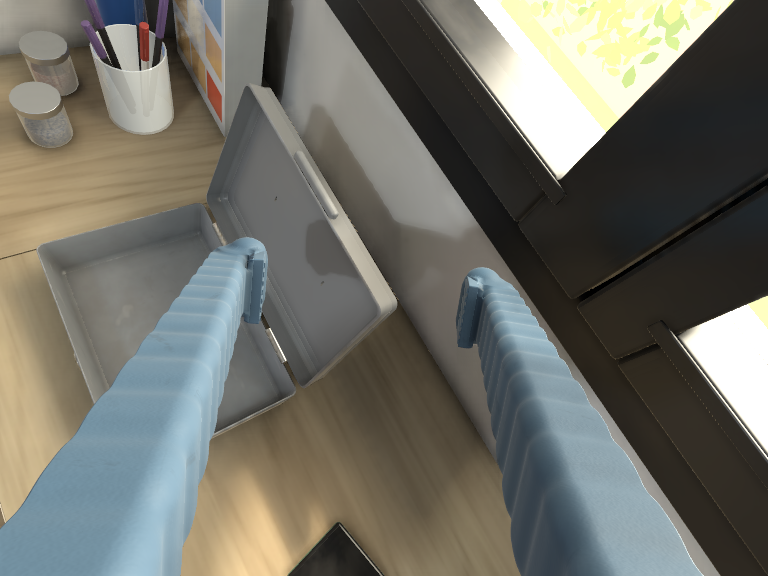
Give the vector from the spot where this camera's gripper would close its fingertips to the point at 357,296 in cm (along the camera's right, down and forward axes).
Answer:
(-1.1, 0.6, 11.7)

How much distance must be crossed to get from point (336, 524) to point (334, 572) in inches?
1.65

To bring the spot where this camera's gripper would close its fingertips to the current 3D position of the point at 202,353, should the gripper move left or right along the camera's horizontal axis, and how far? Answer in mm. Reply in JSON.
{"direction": "left", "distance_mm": 39}

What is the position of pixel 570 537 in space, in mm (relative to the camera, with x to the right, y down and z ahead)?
(33, 44, 83)

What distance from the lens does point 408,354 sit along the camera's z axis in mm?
594

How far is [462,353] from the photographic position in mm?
543

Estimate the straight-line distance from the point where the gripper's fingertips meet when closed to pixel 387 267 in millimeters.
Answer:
317

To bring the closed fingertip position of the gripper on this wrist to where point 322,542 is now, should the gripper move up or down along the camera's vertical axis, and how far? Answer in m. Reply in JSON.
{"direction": "down", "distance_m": 0.251}

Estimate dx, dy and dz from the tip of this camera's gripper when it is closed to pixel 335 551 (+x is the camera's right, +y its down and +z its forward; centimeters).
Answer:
(-3.5, 26.0, 16.3)

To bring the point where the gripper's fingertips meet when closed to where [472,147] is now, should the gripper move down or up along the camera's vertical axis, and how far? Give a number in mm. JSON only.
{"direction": "up", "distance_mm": 110}

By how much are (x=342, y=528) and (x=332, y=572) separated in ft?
0.128

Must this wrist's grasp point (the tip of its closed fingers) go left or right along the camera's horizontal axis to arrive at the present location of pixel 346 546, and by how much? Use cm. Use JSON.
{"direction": "left", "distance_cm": 2.5}

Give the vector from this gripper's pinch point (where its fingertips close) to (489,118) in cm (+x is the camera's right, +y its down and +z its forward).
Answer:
(8.9, -12.4, 3.6)

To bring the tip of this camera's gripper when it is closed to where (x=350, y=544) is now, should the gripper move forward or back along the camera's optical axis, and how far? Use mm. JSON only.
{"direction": "forward", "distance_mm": 170}

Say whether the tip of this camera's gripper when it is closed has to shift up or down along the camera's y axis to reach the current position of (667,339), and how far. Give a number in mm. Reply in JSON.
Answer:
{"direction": "down", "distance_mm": 29}

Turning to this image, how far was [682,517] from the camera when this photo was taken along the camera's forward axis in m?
0.343

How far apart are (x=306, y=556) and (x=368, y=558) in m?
0.062

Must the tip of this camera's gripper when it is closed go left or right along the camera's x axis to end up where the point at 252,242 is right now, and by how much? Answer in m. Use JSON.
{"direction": "left", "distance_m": 0.067}

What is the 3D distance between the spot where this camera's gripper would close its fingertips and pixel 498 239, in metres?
0.152

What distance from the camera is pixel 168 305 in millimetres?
528
